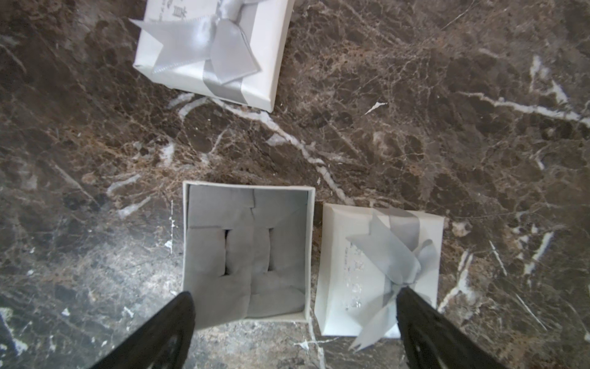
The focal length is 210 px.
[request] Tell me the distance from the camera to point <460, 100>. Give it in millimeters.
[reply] Approximately 159 mm.
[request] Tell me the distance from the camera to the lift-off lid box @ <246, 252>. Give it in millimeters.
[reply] Approximately 114 mm.
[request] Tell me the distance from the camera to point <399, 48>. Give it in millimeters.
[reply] Approximately 155 mm.
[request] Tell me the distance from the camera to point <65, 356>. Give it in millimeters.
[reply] Approximately 138 mm.
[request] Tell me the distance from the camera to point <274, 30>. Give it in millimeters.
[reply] Approximately 110 mm.
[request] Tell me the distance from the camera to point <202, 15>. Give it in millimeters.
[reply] Approximately 105 mm.
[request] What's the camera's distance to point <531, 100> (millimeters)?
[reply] Approximately 164 mm.
